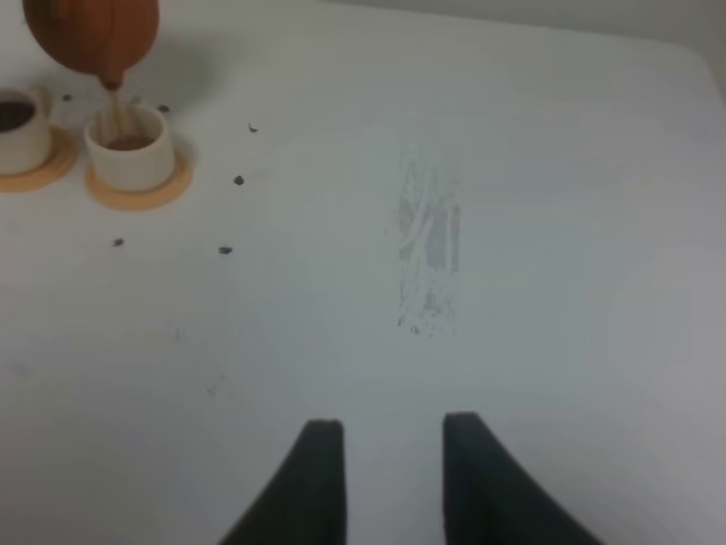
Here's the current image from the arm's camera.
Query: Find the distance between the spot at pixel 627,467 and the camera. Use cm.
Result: 11
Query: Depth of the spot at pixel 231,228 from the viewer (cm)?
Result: 49
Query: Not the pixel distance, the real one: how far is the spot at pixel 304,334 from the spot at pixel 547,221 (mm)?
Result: 207
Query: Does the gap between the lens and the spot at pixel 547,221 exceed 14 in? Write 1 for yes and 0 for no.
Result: 1
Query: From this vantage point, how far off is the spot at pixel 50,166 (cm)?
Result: 50
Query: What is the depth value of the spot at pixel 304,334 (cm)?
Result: 43
